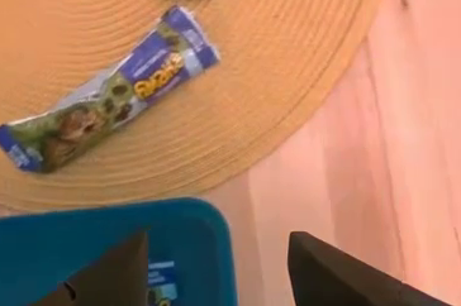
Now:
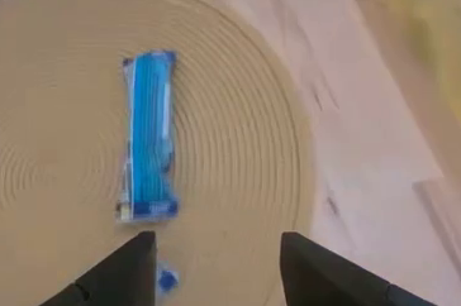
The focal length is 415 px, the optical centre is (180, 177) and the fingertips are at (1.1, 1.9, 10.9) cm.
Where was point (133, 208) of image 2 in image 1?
out of view
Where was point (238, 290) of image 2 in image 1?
[282, 75]
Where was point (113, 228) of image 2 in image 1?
out of view
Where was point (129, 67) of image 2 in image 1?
out of view
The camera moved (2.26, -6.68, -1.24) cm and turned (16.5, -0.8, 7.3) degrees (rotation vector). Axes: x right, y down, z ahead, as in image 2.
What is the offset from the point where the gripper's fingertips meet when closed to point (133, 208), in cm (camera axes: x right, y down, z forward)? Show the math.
Same point in image 1: out of view, so can't triangulate
Depth ≈ 27.3 cm
Right of the camera = (x - centre x) × depth / focal length = (133 - 180) × 27.3 / 415 = -3.1 cm
Down from the camera = (y - centre y) × depth / focal length = (208 - 177) × 27.3 / 415 = 2.0 cm
Offset = (right, down, depth) - fingertips = (-3.1, 2.0, 27.3) - (1.1, 1.9, 10.9) = (-4.2, 0.1, 16.4) cm
Is that point where the fingertips would close? no
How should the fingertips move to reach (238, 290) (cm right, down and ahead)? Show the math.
Same point in image 1: (282, 75)
Lens distortion: small
With the camera's turn undone = (282, 75) rotated by (-16.5, 0.8, -7.3) degrees = (279, 184)
Parallax in y = 184 - 290 = -106 px
Pixels from centre = 184 - 177 = 7 px
Depth = (focal length × move down - pixels from centre × move ahead) / parallax = (415 × (-6.68) - 7 × (-1.24)) / (-106) = (-2772.2 - (-8.68)) / (-106) = -2763.52 / (-106) = 26.1 cm
Right of the camera = (x - centre x) × depth / focal length = (238 - 180) × 26.1 / 415 = 3.6 cm
Down from the camera = (y - centre y) × depth / focal length = (290 - 177) × 26.1 / 415 = 7.1 cm
Offset = (right, down, depth) - fingertips = (3.6, 7.1, 26.1) - (1.1, 1.9, 10.9) = (2.5, 5.2, 15.2) cm
Is that point where the fingertips would close? no
